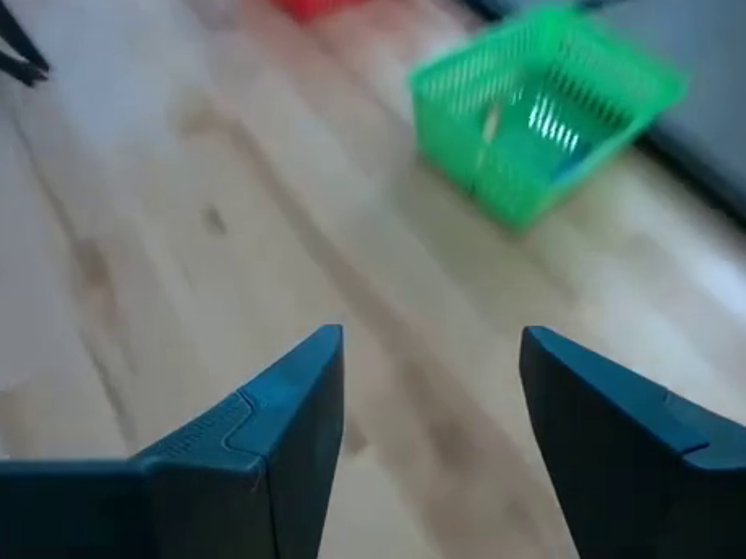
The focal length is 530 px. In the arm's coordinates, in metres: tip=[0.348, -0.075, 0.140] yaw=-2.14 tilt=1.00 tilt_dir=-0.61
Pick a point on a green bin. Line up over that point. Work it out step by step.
Green bin: pixel (542, 112)
Spot straight below the gripper: (398, 509)
Error right in the picture: about 0.103 m
Error up in the picture: about 0.262 m
Picture right, in the arm's axes = (cos(yaw), sin(yaw)) = (cos(-2.14), sin(-2.14)) = (-0.539, -0.842)
Picture up, in the arm's axes = (-sin(yaw), cos(yaw)) = (0.842, -0.539)
Move = error right * picture right + error up * picture up = 0.103 * (-0.539, -0.842) + 0.262 * (0.842, -0.539) = (0.165, -0.228) m
New position = tip + move = (0.348, -0.075) + (0.165, -0.228) = (0.513, -0.303) m
Distance to move = sqrt(0.165^2 + (-0.228)^2) = 0.281 m
Lined up to begin with (within 0.02 m)? 0.281 >= 0.02, so no
